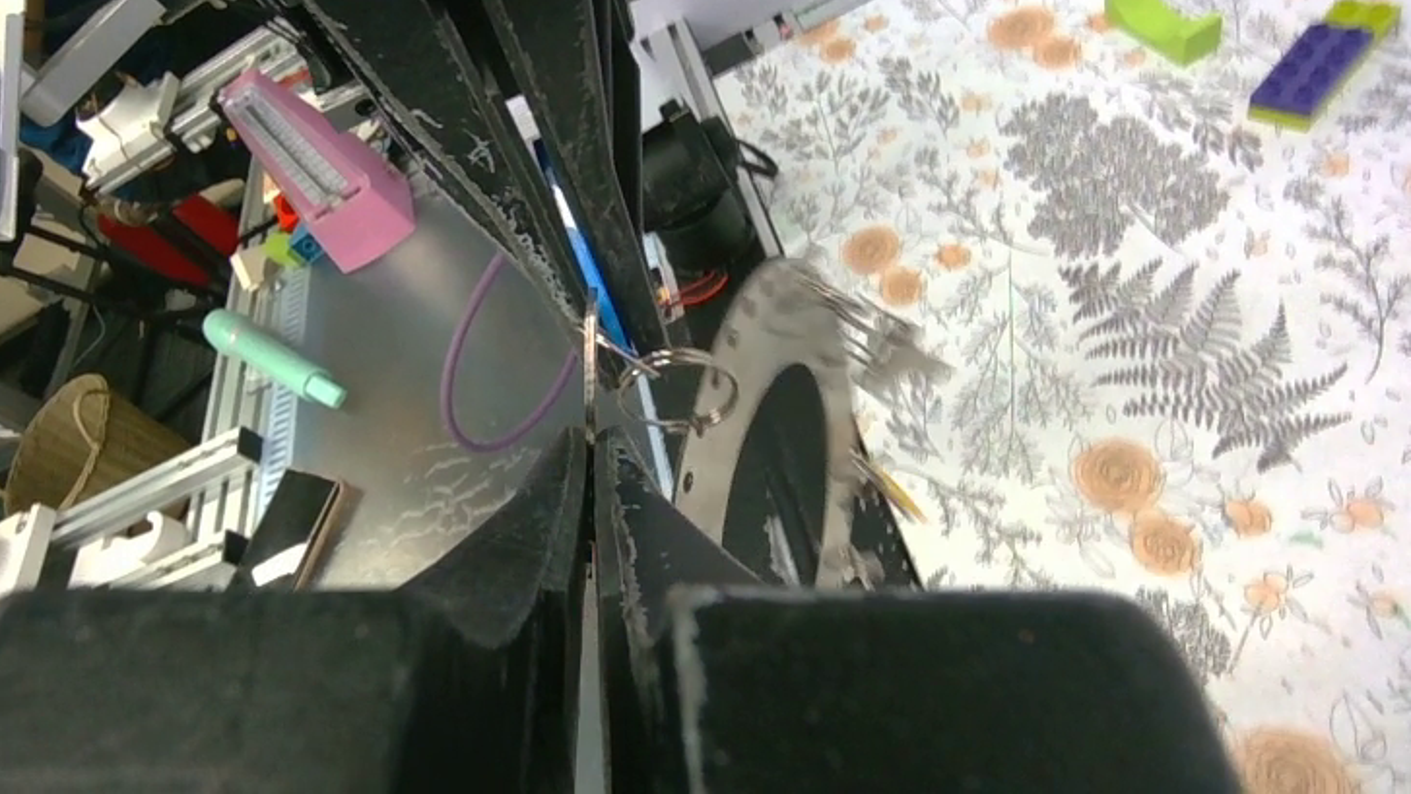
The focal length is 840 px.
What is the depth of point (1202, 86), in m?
0.536
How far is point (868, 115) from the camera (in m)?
0.657
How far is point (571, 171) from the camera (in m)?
0.149
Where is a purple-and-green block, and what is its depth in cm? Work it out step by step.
Location: (1311, 74)
Opposite edges: (1297, 39), (1346, 80)
Apparent size = sqrt((1346 - 1297)^2 + (80 - 39)^2) = 64 px
Actual size: about 3.6 cm
Distance from the camera = focal length * actual size / apparent size = 840 * 3.6 / 64 = 47.2 cm
